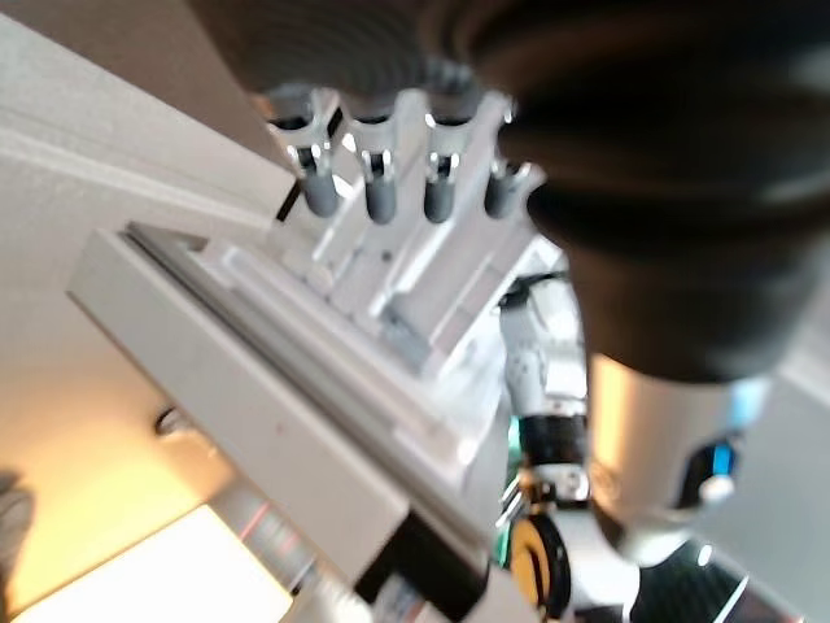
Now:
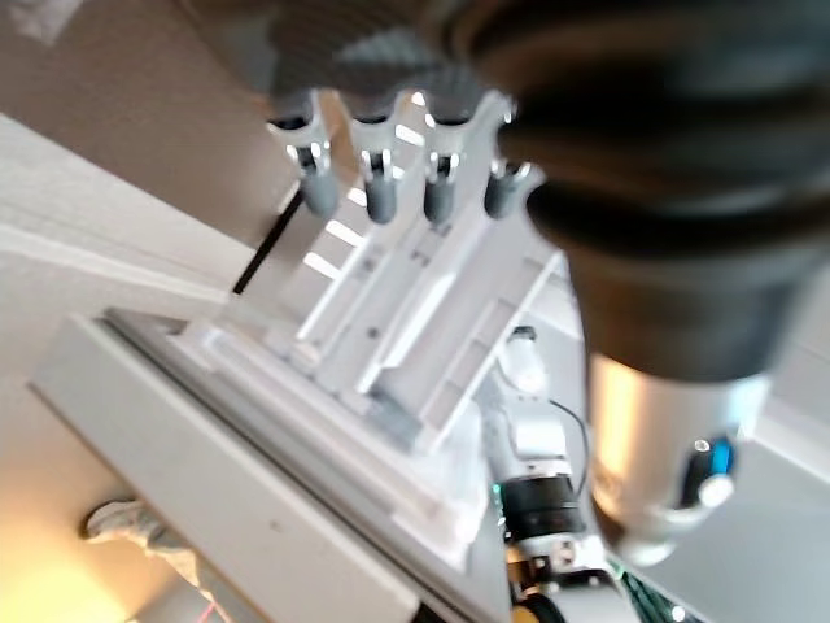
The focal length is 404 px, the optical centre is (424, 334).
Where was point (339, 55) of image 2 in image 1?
on the gripper
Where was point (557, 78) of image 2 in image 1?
on the gripper
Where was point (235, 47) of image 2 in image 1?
on the gripper
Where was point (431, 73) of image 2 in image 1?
on the gripper
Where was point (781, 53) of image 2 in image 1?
on the gripper
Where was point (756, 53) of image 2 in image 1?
on the gripper
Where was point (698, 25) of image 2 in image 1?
on the gripper
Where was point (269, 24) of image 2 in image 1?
on the gripper
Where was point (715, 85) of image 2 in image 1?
on the gripper
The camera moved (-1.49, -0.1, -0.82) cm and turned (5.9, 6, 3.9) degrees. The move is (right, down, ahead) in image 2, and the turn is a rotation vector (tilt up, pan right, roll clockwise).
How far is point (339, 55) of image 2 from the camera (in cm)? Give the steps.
Match in image 1: it moves with the camera, so can't triangulate
Estimated depth ≈ 7.2 cm
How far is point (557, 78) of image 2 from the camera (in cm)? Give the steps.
Match in image 1: it moves with the camera, so can't triangulate
Estimated depth ≈ 5.4 cm
